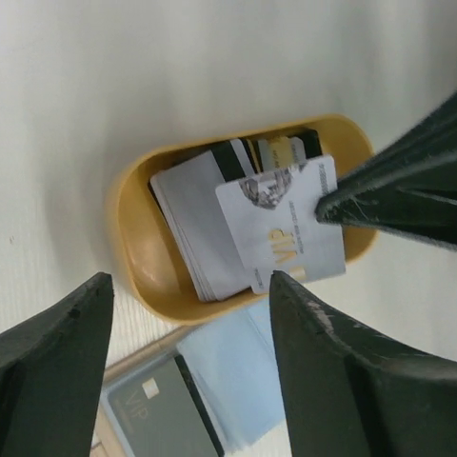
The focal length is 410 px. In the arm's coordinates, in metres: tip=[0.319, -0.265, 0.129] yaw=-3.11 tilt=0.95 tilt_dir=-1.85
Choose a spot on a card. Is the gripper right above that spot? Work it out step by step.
Card: pixel (286, 243)
Where the gripper would land: (136, 265)
Offset right in the picture ≈ 0.066 m
Offset up in the picture ≈ 0.012 m
Picture right, in the arm's axes = (cos(yaw), sin(yaw)) = (cos(-3.11), sin(-3.11)) = (-1.000, -0.032)
Picture up, in the arm's axes = (-sin(yaw), cos(yaw)) = (0.032, -1.000)
Move = offset right · picture right + offset up · picture up = 0.066 · (-1.000, -0.032) + 0.012 · (0.032, -1.000) = (-0.066, -0.014) m
Target = tip + move = (0.319, -0.265) + (-0.066, -0.014) = (0.253, -0.279) m
Distance to move = √((-0.066)² + (-0.014)²) = 0.067 m
Lined up (within 0.02 m)? 0.067 ≥ 0.02, so no
